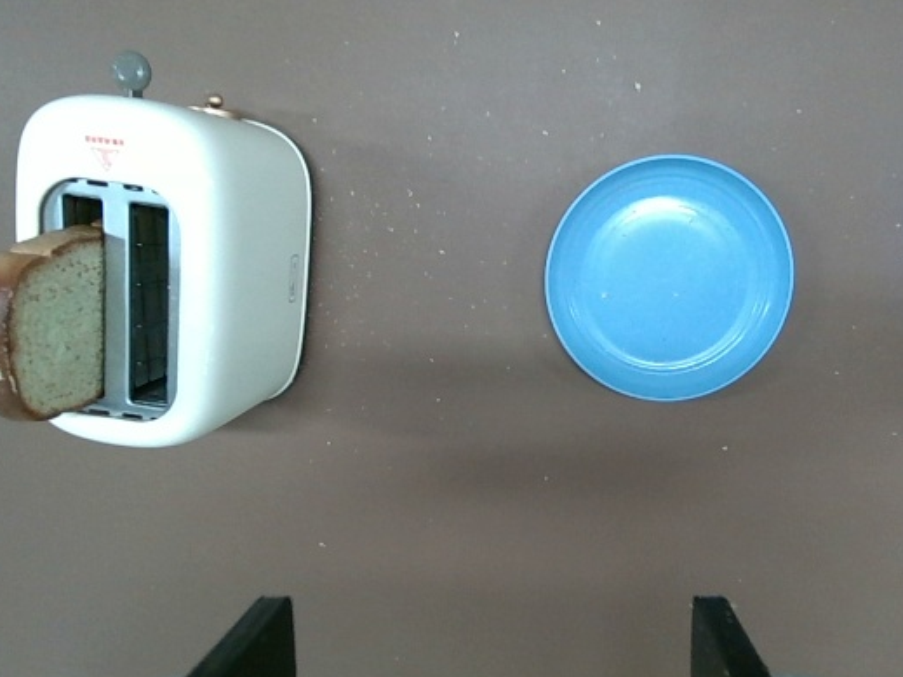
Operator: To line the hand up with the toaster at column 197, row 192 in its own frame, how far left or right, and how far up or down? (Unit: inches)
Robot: 7.8 in to the left, 5.5 in up
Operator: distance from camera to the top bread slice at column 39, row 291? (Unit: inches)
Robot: ~14.5 in
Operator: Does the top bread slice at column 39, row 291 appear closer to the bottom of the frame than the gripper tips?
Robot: no
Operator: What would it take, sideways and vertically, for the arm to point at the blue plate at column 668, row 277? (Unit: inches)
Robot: 4.6 in to the right, 3.6 in up
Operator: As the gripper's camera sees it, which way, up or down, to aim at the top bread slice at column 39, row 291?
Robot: up
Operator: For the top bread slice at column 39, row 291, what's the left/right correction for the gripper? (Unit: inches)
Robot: 10.4 in to the left
